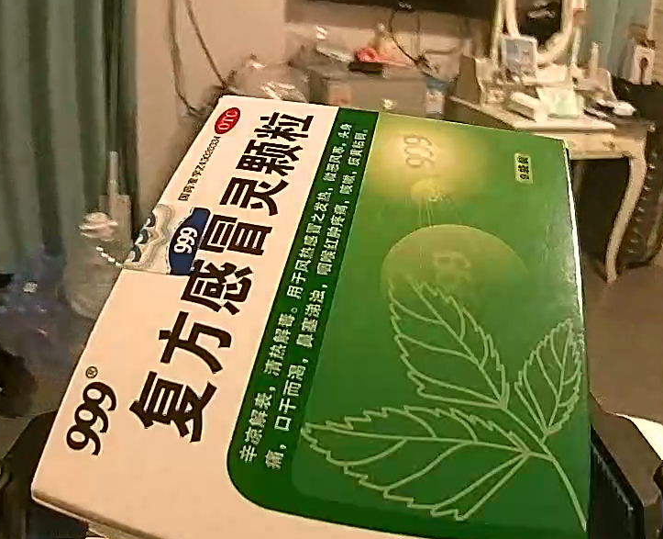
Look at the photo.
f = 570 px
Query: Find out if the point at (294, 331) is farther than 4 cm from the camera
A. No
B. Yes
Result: B. Yes
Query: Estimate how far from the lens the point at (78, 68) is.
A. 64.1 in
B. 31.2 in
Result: A. 64.1 in
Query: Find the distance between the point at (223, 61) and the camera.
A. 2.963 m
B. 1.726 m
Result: B. 1.726 m
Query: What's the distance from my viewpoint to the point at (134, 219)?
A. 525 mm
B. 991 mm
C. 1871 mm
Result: C. 1871 mm
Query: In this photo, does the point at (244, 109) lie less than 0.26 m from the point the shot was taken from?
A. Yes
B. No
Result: A. Yes
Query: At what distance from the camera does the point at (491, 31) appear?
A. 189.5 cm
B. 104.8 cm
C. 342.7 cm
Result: A. 189.5 cm
